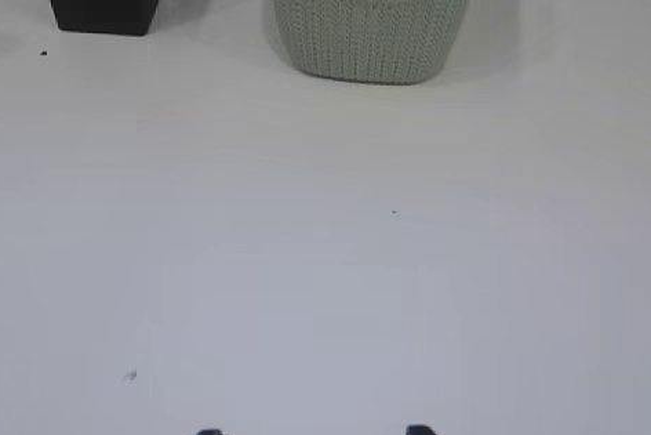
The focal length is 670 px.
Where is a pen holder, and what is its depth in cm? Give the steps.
Location: (393, 42)
Opposite edges: (284, 42), (453, 42)
Span in the image = 453 - 284 = 169 px
Real span ≈ 12.5 cm
Distance = focal length * real span / span in the image = 670 * 12.5 / 169 = 49.6 cm
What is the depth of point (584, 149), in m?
0.486
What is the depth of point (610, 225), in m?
0.444
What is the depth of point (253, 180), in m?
0.463
